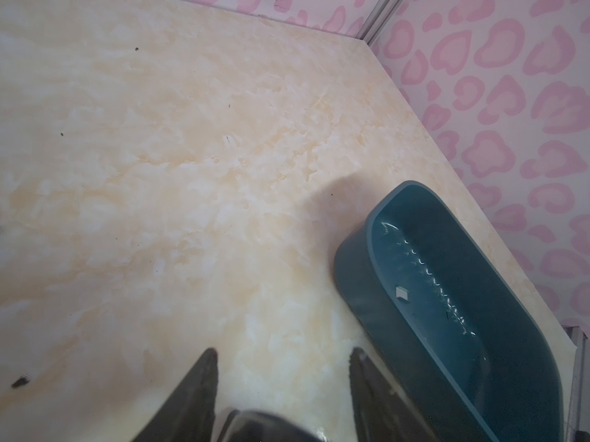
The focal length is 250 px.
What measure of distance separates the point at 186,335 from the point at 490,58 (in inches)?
26.13

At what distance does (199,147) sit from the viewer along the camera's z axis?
0.243 m

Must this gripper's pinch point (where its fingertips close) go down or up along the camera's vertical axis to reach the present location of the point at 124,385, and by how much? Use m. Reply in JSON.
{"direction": "down", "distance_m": 0.044}

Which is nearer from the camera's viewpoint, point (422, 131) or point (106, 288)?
point (106, 288)

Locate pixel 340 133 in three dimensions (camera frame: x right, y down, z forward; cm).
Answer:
(6.8, -12.4, 37.9)

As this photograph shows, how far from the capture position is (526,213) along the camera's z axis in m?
0.522

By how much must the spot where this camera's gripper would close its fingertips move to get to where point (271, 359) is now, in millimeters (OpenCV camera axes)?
(-13, 52, 101)

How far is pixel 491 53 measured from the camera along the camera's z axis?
19.36 inches

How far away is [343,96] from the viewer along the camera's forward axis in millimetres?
431

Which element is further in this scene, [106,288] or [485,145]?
[485,145]

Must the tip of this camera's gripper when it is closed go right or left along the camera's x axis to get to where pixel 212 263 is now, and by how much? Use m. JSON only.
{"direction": "left", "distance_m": 0.063}

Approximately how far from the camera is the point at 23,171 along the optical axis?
0.162 metres

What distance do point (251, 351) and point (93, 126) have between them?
0.217 m

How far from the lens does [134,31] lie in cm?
26.3

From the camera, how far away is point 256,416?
174 millimetres

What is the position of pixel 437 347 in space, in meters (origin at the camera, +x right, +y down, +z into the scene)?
(0.161, 0.134, 0.290)

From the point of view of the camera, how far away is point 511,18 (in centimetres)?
46.1

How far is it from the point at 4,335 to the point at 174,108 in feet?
0.683

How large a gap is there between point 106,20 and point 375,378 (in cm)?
37.3

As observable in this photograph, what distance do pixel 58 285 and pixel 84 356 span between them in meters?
0.045

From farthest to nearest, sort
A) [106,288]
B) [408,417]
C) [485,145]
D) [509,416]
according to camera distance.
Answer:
[485,145], [509,416], [106,288], [408,417]

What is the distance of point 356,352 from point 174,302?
0.464 feet

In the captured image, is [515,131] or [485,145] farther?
[485,145]

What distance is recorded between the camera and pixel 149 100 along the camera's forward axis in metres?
0.237

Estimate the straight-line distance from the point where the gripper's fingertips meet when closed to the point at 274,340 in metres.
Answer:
0.117

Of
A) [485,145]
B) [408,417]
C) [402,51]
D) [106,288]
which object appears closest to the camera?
[408,417]

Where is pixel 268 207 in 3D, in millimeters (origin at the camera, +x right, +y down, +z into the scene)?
(-28, -13, 255)
